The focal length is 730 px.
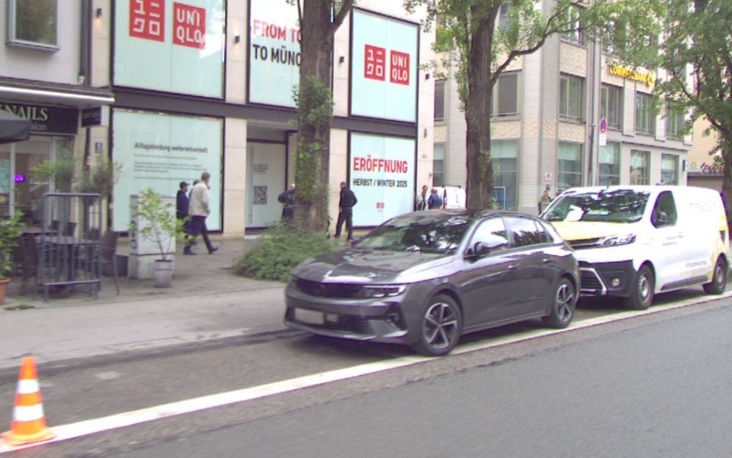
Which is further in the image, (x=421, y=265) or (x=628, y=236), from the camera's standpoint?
(x=628, y=236)

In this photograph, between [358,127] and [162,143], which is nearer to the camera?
[162,143]

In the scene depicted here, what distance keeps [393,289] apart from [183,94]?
1421 cm

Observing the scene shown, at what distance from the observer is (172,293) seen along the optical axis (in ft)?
34.2

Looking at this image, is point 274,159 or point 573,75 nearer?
point 274,159

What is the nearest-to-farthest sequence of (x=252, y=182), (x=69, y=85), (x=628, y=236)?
(x=628, y=236), (x=69, y=85), (x=252, y=182)

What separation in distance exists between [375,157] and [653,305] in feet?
49.8

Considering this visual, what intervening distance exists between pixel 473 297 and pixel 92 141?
12906 mm

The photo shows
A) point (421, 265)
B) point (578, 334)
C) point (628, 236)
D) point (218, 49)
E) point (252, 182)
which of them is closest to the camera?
point (421, 265)

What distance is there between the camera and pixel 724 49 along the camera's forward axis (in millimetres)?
29449

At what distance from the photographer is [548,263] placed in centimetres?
925

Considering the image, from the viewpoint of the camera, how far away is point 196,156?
20.2 m

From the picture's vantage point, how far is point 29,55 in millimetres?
16300

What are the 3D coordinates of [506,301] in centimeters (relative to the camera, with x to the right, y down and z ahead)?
(149, 76, 846)

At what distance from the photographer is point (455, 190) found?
3104 centimetres

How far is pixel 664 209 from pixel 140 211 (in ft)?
26.4

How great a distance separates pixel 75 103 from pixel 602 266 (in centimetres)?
1220

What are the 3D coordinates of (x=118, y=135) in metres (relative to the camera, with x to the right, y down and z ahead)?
(-6.40, -2.32, 18.27)

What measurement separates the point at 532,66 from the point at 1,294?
30.2m

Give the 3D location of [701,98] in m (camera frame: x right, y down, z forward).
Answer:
(12.62, -4.87, 30.64)

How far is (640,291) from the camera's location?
38.0 ft

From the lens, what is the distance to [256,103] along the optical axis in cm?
2178

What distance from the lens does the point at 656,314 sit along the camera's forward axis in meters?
11.1
